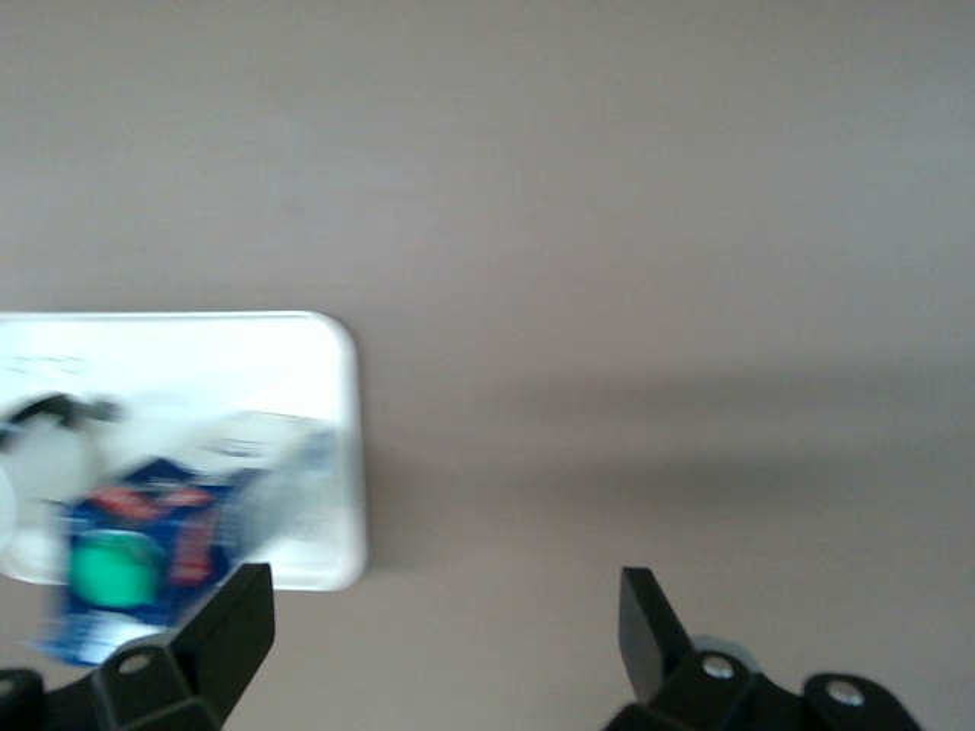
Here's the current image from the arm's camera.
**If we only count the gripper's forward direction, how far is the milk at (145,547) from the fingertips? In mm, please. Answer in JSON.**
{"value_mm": 95}

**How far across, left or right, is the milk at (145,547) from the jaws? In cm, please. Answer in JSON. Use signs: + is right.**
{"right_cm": -14.3}

